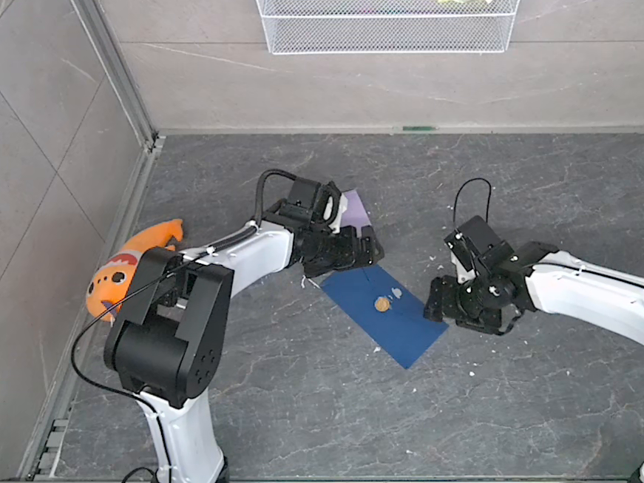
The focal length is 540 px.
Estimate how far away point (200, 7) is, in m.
1.026
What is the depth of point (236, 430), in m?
0.828
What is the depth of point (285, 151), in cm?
120.1
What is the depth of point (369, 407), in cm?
84.9
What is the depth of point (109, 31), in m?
1.053
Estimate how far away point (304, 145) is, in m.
1.207
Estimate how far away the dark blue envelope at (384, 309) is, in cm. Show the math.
Edge pixels: (361, 333), (408, 285)
Real size ~ 12.1 cm
Apparent size = sqrt((408 - 361)**2 + (333 - 285)**2) = 67 px
Depth = focal length * real size / apparent size = 540 * 12.1 / 67 = 97.5 cm
